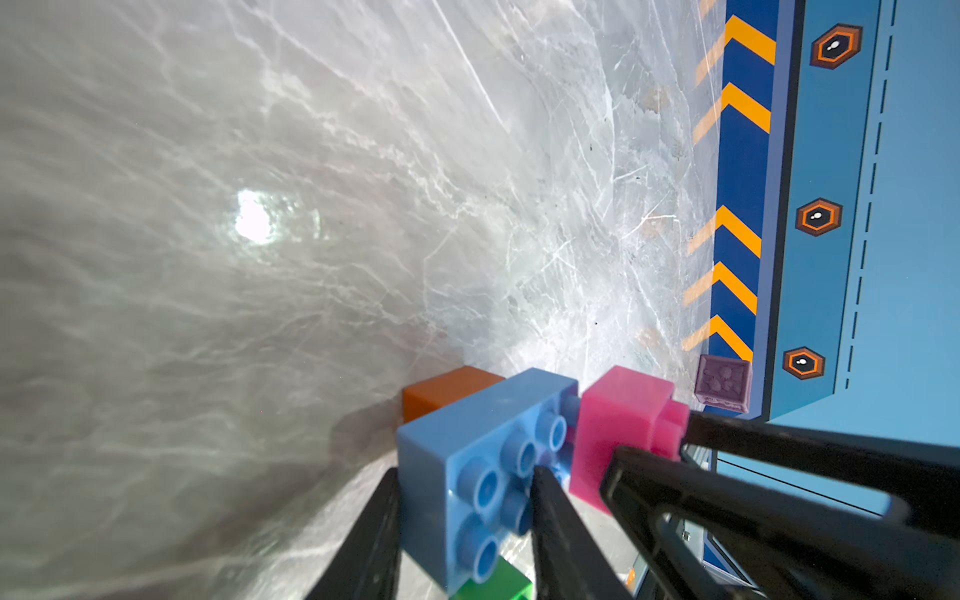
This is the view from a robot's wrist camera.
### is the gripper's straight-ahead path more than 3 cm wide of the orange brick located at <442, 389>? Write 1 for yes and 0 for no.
0

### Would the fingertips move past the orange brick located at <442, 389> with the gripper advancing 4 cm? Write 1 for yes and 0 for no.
1

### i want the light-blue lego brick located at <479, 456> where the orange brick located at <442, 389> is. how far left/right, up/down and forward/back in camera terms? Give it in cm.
Left by 1.1 cm / up by 0.7 cm / forward by 3.2 cm.

